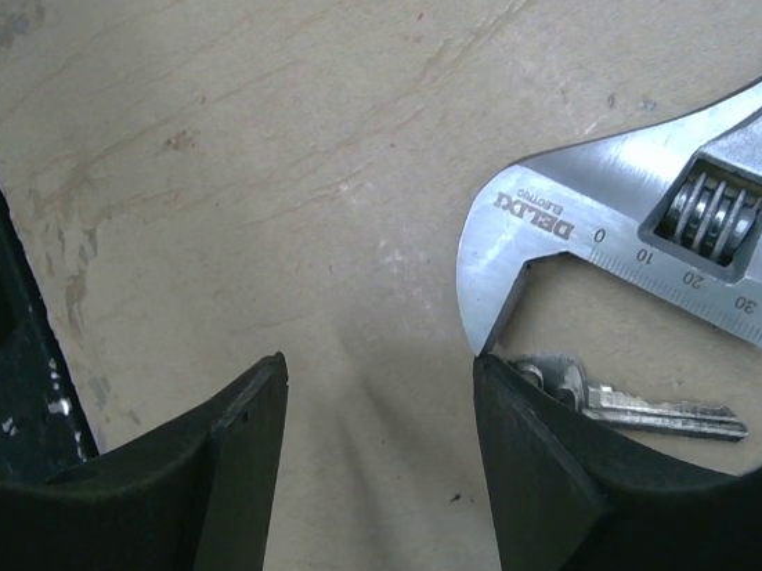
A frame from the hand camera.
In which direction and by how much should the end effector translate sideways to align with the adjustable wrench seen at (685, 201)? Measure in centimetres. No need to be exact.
6 right
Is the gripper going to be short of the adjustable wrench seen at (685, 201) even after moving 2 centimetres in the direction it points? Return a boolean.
False
